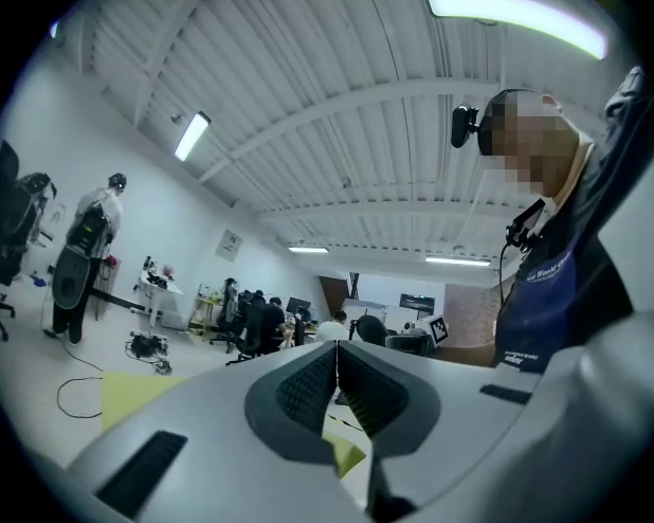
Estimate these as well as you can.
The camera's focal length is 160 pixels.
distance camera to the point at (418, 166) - 1.55 meters
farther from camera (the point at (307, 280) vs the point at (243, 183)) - the point at (307, 280)
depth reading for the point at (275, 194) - 2.87 meters
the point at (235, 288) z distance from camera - 2.83 meters
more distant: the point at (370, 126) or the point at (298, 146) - the point at (298, 146)
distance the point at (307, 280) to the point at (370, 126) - 4.84 meters
